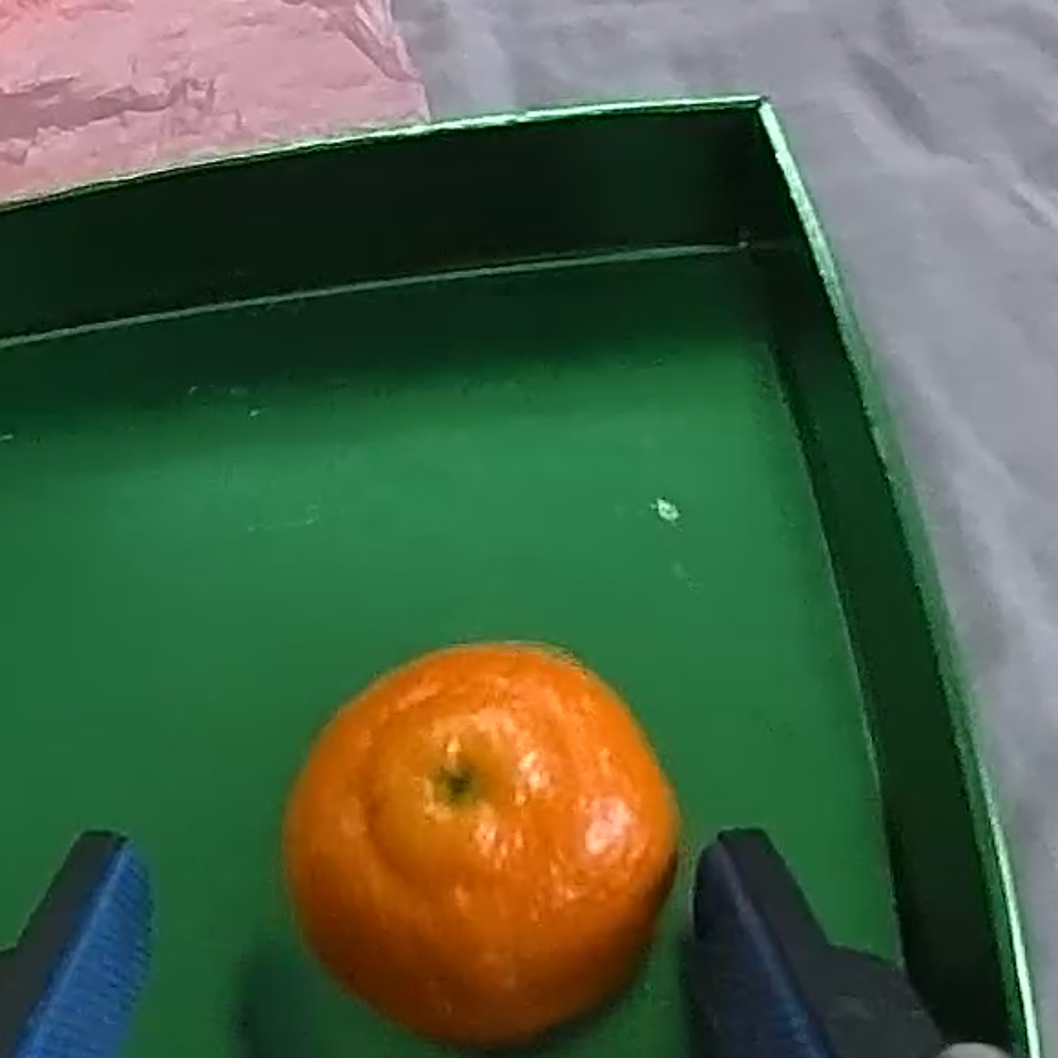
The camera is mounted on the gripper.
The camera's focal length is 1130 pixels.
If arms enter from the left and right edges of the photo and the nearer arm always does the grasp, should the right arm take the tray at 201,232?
No.
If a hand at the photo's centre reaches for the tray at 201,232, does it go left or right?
Left.
